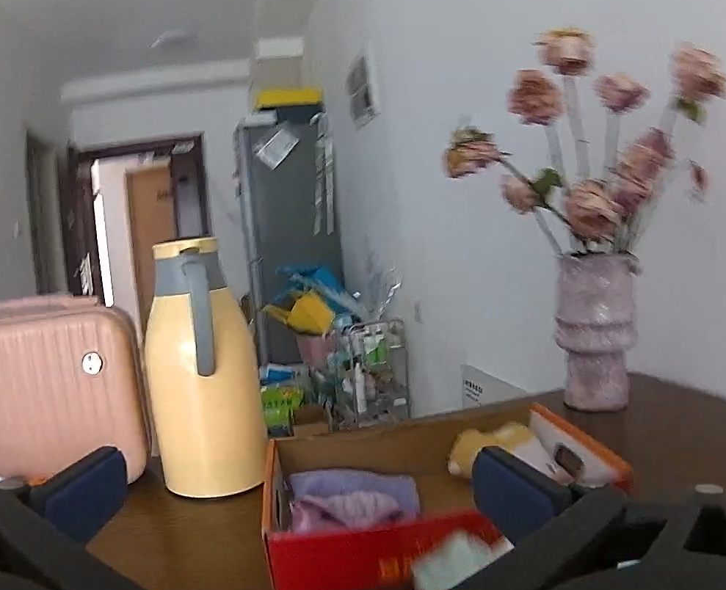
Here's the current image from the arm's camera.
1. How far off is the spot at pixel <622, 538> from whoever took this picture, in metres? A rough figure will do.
Around 0.08 metres.
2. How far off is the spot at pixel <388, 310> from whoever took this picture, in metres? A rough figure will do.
Around 2.60 metres.
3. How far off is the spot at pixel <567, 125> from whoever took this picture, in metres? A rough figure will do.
Around 1.12 metres.
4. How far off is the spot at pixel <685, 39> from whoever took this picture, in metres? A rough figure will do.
Around 0.73 metres.
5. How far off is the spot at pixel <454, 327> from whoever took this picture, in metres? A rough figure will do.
Around 1.90 metres.
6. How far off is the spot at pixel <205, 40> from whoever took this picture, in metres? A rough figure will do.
Around 3.77 metres.
